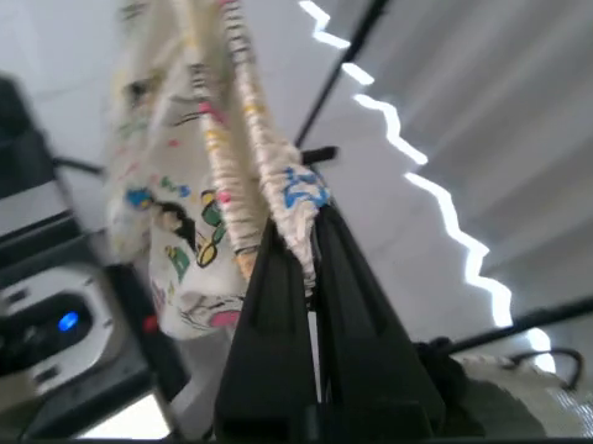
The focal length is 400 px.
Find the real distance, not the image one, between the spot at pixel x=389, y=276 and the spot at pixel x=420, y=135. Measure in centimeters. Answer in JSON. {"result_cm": 65}
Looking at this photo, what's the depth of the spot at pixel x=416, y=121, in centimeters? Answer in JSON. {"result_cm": 165}
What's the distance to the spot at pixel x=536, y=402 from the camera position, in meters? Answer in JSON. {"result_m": 0.83}
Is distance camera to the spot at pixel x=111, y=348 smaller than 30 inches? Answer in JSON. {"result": true}
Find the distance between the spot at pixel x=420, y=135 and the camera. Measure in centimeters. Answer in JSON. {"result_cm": 164}
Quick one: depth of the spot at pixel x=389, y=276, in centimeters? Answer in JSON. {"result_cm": 131}
